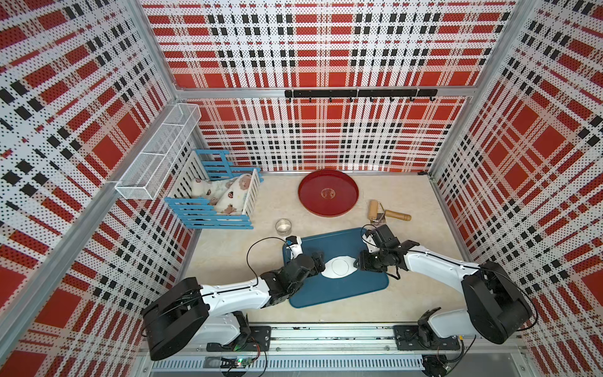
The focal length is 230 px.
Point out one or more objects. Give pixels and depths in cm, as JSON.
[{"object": "wooden rolling pin", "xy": [376, 212], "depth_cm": 105.3}, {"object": "teal plastic tray", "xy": [285, 256], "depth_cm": 93.4}, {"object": "aluminium base rail", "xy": [276, 347], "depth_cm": 73.2}, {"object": "white wire mesh basket", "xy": [143, 177], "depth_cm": 70.4}, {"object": "round red tray", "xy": [332, 193], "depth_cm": 114.3}, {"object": "baby doll in crib", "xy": [227, 195], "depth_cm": 105.8}]
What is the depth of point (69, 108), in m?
0.537
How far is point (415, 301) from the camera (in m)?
0.832
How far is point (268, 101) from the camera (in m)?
0.964
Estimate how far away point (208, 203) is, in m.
1.061
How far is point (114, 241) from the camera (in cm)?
65.0
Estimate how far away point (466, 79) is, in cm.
90.0
